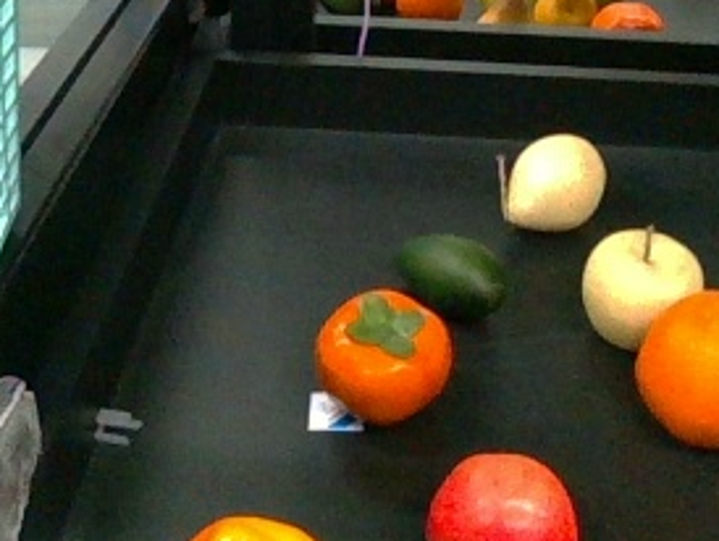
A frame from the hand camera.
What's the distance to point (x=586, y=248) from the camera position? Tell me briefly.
It's about 85.9cm away.
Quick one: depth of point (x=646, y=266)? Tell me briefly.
It's roughly 72.9cm from the lens.
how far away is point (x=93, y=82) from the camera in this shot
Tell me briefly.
About 74.0cm from the camera.
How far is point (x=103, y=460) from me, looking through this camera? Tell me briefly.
Maybe 65.3cm.
